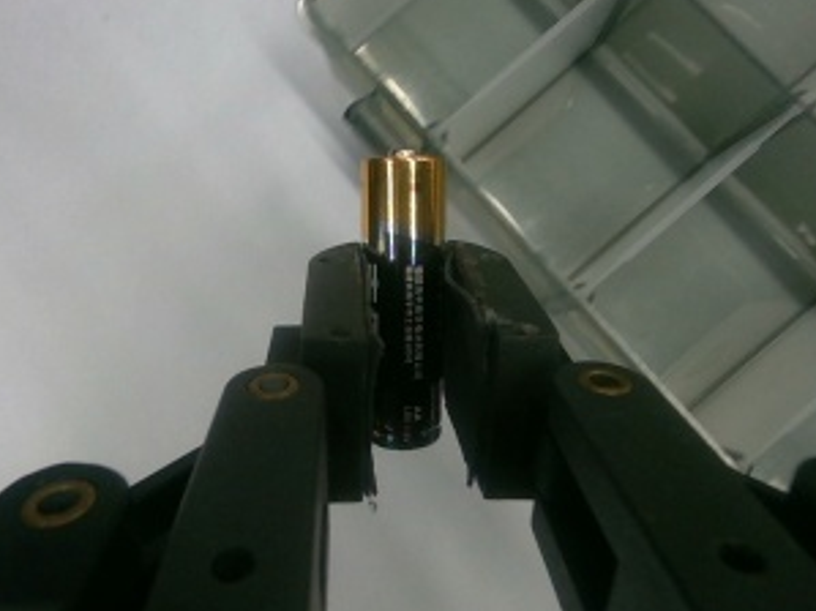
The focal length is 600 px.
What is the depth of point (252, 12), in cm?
18.5
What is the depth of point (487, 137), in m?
0.17
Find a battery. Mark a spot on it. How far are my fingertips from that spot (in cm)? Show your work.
Where the fingertips would meet: at (406, 342), depth: about 11.2 cm
Battery: at (402, 216), depth: about 9.6 cm
Ahead = object depth - fingertip depth = 9.6 - 11.2 = -1.6 cm
Right of the fingertips: about -0.2 cm
Down from the fingertips: about -2.1 cm
Straight-line distance = sqrt(ahead^2 + right^2 + down^2) = sqrt((-1.6)^2 + (-0.2)^2 + (-2.1)^2) = 2.6 cm
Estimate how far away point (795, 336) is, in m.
0.15
